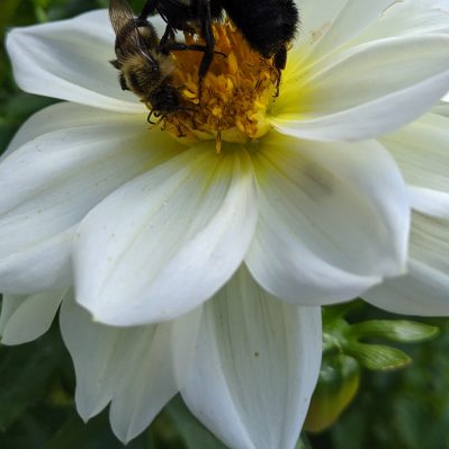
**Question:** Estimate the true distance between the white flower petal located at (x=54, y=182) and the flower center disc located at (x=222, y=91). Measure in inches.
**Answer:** 1.1

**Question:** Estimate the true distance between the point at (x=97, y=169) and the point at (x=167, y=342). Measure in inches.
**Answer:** 1.1

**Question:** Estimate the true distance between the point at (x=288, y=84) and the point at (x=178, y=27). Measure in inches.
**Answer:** 0.7

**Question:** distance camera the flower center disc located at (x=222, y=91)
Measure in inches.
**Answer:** 7.0

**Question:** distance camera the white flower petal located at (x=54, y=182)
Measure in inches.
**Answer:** 6.7

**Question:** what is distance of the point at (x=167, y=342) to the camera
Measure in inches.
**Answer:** 6.2

